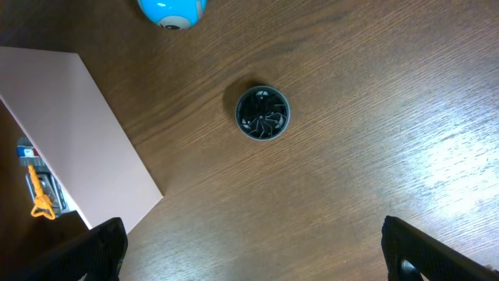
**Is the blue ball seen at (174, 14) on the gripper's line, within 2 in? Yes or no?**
no

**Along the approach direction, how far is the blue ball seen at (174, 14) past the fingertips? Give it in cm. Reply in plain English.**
Projected onto the approach axis, the distance from the fingertips to the blue ball seen at (174, 14) comes to 15.5 cm.

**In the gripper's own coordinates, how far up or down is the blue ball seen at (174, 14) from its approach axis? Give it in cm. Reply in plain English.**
The up/down move of the end effector in its own frame that lines it up with the blue ball seen at (174, 14) is 7.9 cm up.

